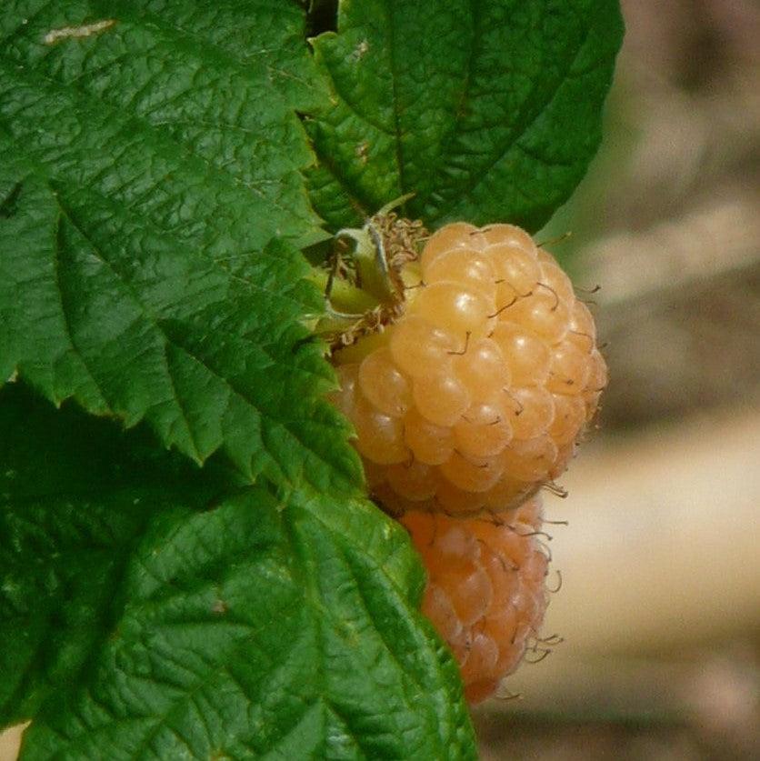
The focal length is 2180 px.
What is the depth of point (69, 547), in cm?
13.0
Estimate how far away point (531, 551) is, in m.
0.148
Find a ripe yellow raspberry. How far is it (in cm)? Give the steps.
Position in the image: (472, 375)
Edges: (417, 509), (529, 236)
Apparent span = √((529 - 417)² + (509 - 236)²) = 295 px
Actual span ≈ 1.8 cm
Depth = focal length × actual span / apparent span = 2180 × 1.8 / 295 = 13.3 cm
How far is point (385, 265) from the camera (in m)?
0.130
